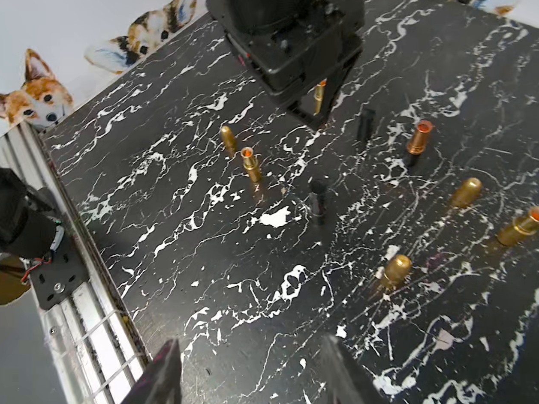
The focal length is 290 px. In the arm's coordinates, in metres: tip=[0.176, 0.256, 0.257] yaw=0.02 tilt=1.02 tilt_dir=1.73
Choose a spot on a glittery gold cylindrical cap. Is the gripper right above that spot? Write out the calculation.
Glittery gold cylindrical cap: pixel (467, 193)
Where the gripper would land: (305, 367)
Gap right in the image ≈ 0.197 m
Gap up in the image ≈ 0.160 m
Image right, in the arm's axes = (cos(yaw), sin(yaw)) = (cos(0.02), sin(0.02)) = (1.000, 0.020)
Image up, in the arm's axes = (-sin(yaw), cos(yaw)) = (-0.020, 1.000)
Move = gap right · image right + gap up · image up = 0.197 · (1.000, 0.020) + 0.160 · (-0.020, 1.000) = (0.194, 0.164) m
Target = tip + move = (0.176, 0.256) + (0.194, 0.164) = (0.370, 0.420) m
Distance to move = √(0.194² + 0.164²) = 0.254 m
Lined up (within 0.02 m)? 0.254 ≥ 0.02, so no
